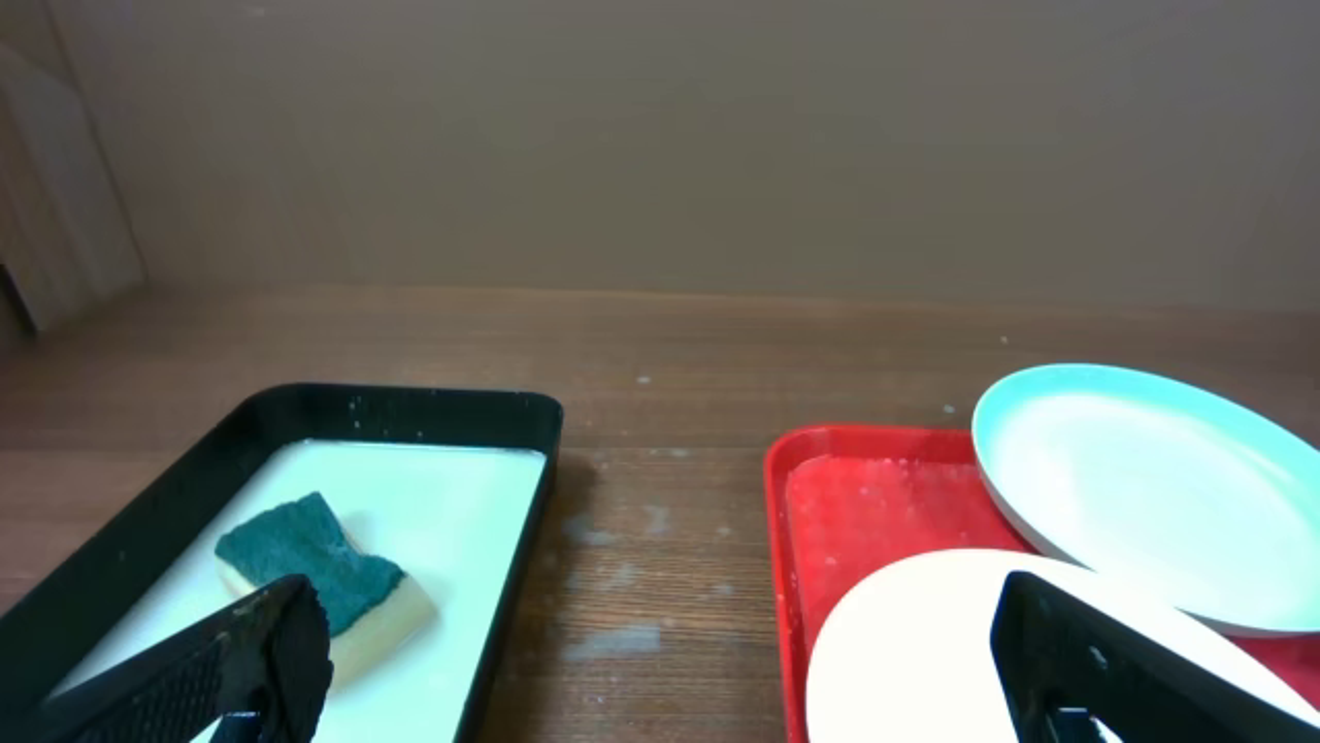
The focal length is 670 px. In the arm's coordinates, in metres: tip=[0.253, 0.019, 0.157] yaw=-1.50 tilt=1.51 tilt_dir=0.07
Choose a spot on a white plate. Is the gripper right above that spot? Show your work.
White plate: at (1147, 481)
Going straight down, the gripper lands: below the image
Offset right in the image ≈ 0.280 m
Offset up in the image ≈ 0.233 m
Image right, in the arm's axes = (cos(yaw), sin(yaw)) = (cos(-1.50), sin(-1.50)) = (0.071, -0.997)
Image up, in the arm's axes = (-sin(yaw), cos(yaw)) = (0.997, 0.071)
Move = offset right · image right + offset up · image up = 0.280 · (0.071, -0.997) + 0.233 · (0.997, 0.071) = (0.252, -0.263) m
New position = tip + move = (0.253, 0.019) + (0.252, -0.263) = (0.505, -0.244) m
Distance to move = √(0.252² + (-0.263)²) = 0.364 m
Lined up (within 0.02 m)? 0.364 ≥ 0.02, so no
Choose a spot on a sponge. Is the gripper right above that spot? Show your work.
Sponge: at (291, 539)
Going straight down, the gripper lands: below the image
Offset right in the image ≈ -0.162 m
Offset up in the image ≈ 0.156 m
Image right, in the arm's axes = (cos(yaw), sin(yaw)) = (cos(-1.50), sin(-1.50)) = (0.071, -0.997)
Image up, in the arm's axes = (-sin(yaw), cos(yaw)) = (0.997, 0.071)
Move = offset right · image right + offset up · image up = -0.162 · (0.071, -0.997) + 0.156 · (0.997, 0.071) = (0.144, 0.173) m
New position = tip + move = (0.253, 0.019) + (0.144, 0.173) = (0.397, 0.192) m
Distance to move = √(0.144² + 0.173²) = 0.225 m
Lined up (within 0.02 m)? 0.225 ≥ 0.02, so no
